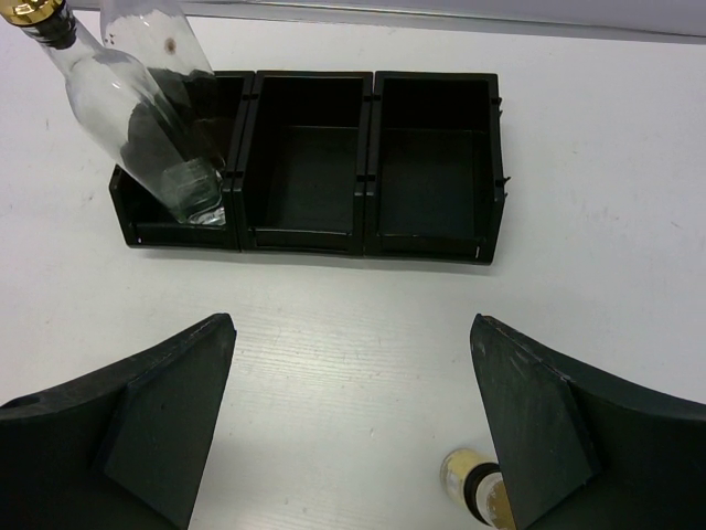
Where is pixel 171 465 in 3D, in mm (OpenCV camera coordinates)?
(-42, 48, 101)

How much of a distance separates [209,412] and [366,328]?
299mm

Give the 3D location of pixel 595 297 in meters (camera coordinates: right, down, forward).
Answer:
(0.236, 0.033, 0.414)

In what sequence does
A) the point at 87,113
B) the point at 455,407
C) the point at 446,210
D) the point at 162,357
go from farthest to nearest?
the point at 446,210, the point at 455,407, the point at 87,113, the point at 162,357

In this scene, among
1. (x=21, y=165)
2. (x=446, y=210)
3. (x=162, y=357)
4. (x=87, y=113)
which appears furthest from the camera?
(x=21, y=165)

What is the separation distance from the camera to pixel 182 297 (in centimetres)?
44.4

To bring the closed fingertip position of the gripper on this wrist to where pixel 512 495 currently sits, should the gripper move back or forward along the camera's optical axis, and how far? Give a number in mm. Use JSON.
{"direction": "back", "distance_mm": 39}

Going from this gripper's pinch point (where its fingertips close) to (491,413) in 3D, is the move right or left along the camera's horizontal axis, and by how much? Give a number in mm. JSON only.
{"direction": "right", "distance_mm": 42}

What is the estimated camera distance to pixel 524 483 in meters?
0.101

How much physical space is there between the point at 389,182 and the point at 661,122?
1.016 feet

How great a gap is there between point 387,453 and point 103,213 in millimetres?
398

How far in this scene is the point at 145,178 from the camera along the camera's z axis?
14.49 inches

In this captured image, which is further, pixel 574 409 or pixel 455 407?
pixel 455 407

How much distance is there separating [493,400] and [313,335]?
0.308 meters

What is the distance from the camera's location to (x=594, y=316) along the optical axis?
407mm

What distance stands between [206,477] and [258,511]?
5.5 cm

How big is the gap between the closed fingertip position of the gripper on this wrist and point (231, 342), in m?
0.042

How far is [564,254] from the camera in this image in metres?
0.431

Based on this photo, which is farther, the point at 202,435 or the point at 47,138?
the point at 47,138

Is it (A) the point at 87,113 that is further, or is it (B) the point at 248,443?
(B) the point at 248,443

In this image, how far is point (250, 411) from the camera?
400 millimetres

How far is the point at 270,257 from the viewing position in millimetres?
453

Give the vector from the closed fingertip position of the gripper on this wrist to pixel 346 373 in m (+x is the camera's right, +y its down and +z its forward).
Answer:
(-0.002, 0.082, 0.257)

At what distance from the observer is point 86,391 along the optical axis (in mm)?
82

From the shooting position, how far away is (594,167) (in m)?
0.462

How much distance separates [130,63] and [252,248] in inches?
7.39

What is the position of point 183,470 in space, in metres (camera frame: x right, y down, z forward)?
(-0.042, 0.052, 0.108)
